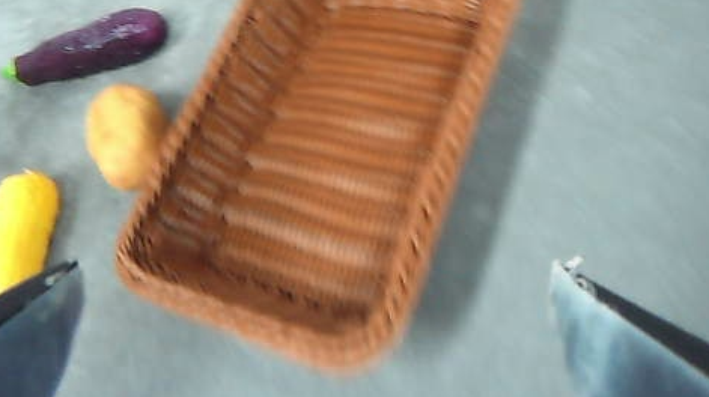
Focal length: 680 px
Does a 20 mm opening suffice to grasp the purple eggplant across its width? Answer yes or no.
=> no
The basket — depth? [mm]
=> 458 mm
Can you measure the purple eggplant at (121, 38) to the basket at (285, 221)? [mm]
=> 227 mm
